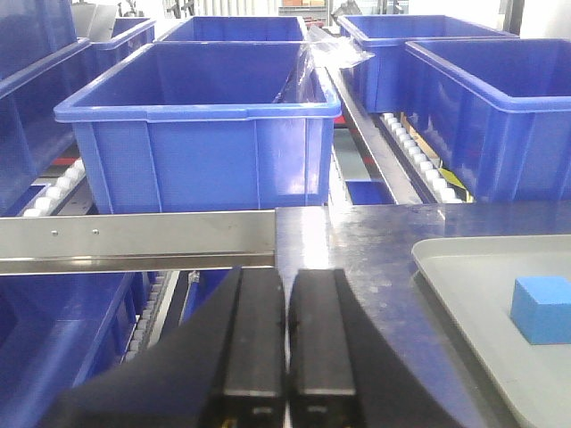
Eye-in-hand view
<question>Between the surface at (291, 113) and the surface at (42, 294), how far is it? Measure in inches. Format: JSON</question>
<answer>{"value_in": 34.4}</answer>
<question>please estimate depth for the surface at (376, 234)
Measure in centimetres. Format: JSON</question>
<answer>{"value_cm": 49.6}</answer>
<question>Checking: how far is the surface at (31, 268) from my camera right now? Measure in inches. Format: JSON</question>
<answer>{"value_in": 25.0}</answer>
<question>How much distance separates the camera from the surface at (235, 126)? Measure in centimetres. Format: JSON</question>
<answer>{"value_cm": 54.6}</answer>
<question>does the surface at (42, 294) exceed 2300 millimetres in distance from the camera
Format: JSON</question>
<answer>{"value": false}</answer>
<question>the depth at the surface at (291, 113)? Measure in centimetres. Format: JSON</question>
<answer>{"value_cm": 54.1}</answer>
